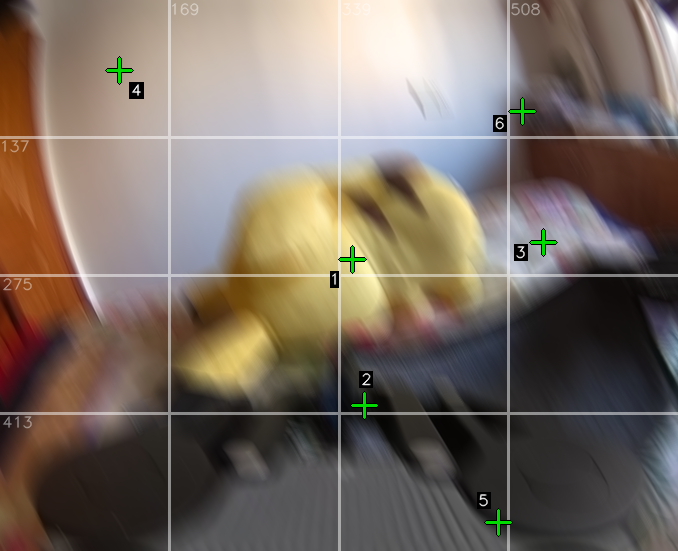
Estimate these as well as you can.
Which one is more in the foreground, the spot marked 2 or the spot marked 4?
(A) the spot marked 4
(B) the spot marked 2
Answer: B
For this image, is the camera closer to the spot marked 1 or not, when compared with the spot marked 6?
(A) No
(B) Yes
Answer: B
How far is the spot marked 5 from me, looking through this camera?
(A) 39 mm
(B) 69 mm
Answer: A
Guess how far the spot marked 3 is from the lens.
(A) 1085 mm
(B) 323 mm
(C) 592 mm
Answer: C
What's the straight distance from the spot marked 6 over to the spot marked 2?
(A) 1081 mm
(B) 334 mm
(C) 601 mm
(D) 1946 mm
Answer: D
